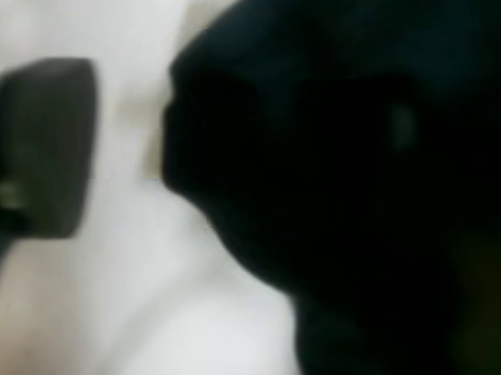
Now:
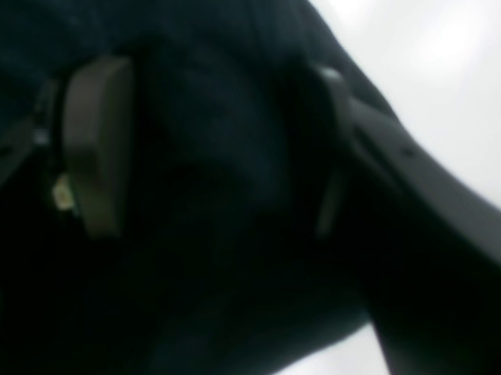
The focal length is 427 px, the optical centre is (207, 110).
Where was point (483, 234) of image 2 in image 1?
on the gripper
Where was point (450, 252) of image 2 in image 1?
on the gripper
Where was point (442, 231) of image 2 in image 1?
on the gripper
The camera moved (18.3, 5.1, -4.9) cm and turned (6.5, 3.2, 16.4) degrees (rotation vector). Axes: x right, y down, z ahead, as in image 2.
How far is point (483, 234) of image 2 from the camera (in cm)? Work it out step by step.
In image 1: it moves with the camera, so can't triangulate
Depth ~ 5.7 cm
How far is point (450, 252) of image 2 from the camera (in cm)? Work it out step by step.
In image 1: it moves with the camera, so can't triangulate
Depth ~ 5.9 cm
